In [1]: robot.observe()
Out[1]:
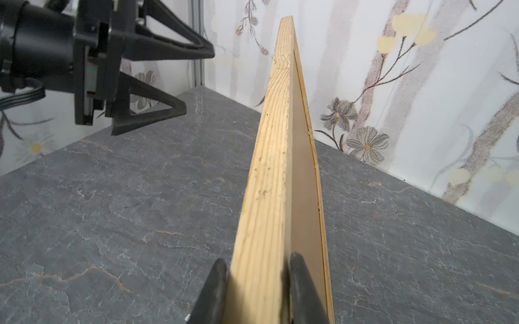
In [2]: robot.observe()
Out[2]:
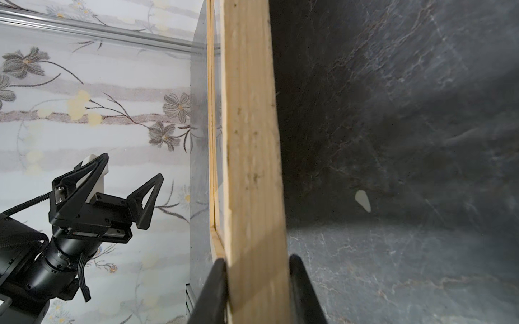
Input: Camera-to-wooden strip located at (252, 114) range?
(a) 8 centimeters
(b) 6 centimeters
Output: a
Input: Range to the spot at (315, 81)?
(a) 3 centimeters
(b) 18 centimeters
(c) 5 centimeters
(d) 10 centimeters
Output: b
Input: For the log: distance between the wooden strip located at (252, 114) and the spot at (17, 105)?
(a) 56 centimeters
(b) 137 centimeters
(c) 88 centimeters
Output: c
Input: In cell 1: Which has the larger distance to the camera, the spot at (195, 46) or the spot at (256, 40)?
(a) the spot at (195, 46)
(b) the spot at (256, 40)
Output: b
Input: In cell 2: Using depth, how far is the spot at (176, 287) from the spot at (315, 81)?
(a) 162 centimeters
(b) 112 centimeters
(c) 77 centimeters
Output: c
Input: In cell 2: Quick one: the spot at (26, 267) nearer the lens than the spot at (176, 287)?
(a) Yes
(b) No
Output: a
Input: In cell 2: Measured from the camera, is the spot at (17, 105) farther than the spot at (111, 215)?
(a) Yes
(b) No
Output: a
